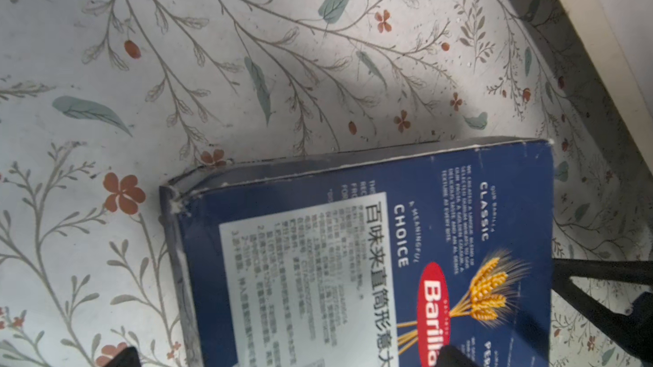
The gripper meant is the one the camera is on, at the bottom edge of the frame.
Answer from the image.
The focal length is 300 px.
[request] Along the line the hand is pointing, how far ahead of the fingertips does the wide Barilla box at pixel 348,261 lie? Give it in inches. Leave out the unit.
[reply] 1.1
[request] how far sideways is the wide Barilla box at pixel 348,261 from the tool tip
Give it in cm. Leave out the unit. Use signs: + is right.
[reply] +2.3
